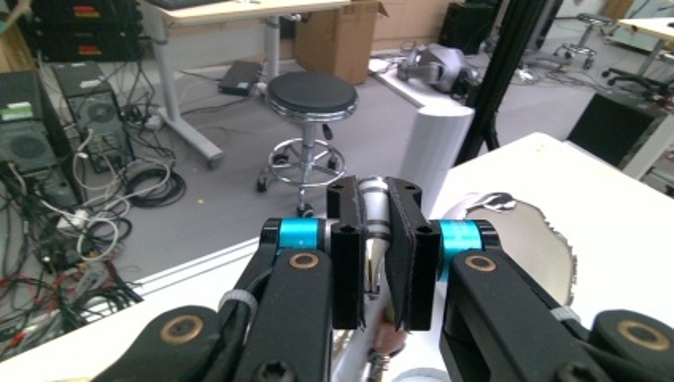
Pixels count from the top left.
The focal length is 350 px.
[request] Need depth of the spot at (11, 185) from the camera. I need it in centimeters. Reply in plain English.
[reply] The estimated depth of the spot at (11, 185) from the camera is 107.6 cm.
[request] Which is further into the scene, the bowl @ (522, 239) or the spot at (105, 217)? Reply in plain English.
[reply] Depth comparison of the bowl @ (522, 239) and the spot at (105, 217): the farther is the spot at (105, 217).
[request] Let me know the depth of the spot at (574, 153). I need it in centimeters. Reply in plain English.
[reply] In camera coordinates, the spot at (574, 153) has a depth of 69.6 cm.
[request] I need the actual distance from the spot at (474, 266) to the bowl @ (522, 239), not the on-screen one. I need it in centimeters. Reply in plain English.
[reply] The vector from the spot at (474, 266) to the bowl @ (522, 239) has a length of 34.2 cm.
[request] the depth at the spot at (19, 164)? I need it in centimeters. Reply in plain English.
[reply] The distance from the camera to the spot at (19, 164) is 107.2 cm.
